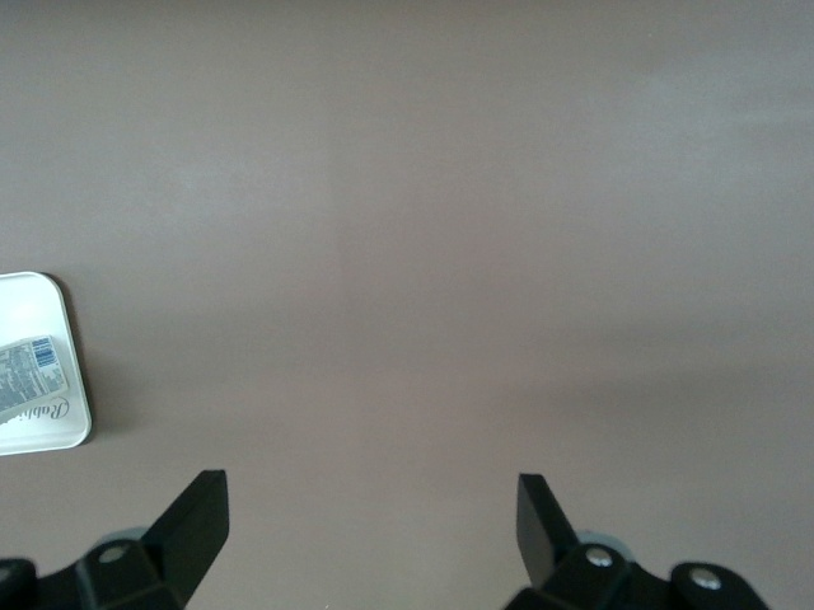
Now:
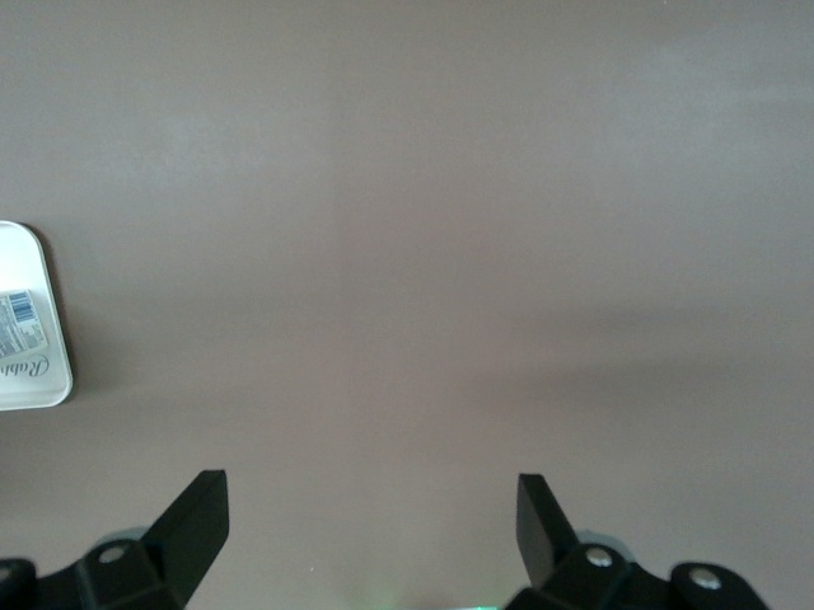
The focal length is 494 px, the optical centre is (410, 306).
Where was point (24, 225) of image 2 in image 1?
[46, 275]
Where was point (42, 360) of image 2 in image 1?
[63, 402]
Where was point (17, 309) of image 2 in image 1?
[39, 354]
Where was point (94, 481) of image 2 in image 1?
[113, 520]
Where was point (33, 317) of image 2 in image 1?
[54, 361]
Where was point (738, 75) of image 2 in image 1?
[729, 100]
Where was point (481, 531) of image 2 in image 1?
[496, 564]
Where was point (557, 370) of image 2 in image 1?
[565, 398]
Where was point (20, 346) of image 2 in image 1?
[42, 390]
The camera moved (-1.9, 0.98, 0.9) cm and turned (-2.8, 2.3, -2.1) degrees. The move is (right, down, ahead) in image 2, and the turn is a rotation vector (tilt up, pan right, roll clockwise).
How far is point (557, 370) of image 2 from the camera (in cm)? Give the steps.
Same point in image 1: (565, 398)
Lens distortion: small
With the camera's turn undone = (565, 398) rotated by (2.8, -2.3, 2.1) degrees = (539, 377)
Parallax in x = 539 − 557 = -18 px
Pixels from centre = 539 − 410 = 129 px
Depth = (focal length × move right − pixels from centre × move ahead) ÷ parallax = (494 × (-1.9) − 129 × 0.9) ÷ (-18) = (-938.6 − 116.1) ÷ (-18) = -1054.7 ÷ (-18) = 58.6 cm
